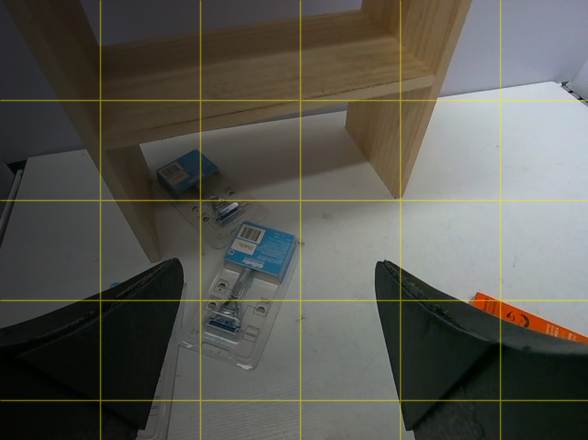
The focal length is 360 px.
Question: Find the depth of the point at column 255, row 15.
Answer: 54.0 centimetres

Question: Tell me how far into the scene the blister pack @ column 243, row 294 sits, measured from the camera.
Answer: 47.0 centimetres

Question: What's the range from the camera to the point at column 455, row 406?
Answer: 7.8 centimetres

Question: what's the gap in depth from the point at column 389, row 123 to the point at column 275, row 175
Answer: 8.2 centimetres

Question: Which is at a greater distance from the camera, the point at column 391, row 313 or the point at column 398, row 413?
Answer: the point at column 398, row 413

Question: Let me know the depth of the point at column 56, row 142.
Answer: 63.8 centimetres

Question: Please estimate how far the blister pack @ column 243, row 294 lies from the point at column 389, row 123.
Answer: 32.5 centimetres

